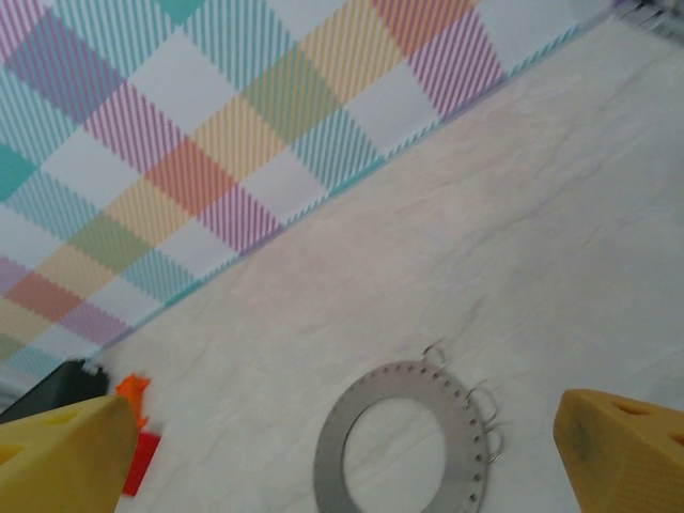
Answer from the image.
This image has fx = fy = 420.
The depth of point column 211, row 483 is 15.4in.
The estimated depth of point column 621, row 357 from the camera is 9.9in.
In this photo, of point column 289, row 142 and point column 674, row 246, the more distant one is point column 289, row 142.
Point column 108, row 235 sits 23.9in from the camera.
